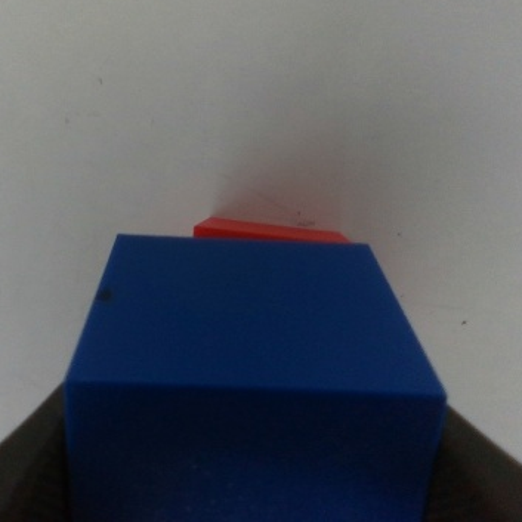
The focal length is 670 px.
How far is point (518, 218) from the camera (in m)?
0.238
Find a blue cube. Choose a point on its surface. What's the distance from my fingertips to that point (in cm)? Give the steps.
Where the fingertips would meet: at (232, 439), depth ≈ 11.9 cm
Blue cube: at (255, 358), depth ≈ 10.7 cm
Ahead = object depth − fingertip depth = 10.7 − 11.9 = -1.2 cm
Right of the fingertips ≈ 0.3 cm
Down from the fingertips ≈ -1.6 cm
Distance = √(ahead² + right² + down²) = √((-1.2)² + 0.3² + (-1.6)²) = 2.0 cm
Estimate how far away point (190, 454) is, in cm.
10.4
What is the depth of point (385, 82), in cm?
23.8
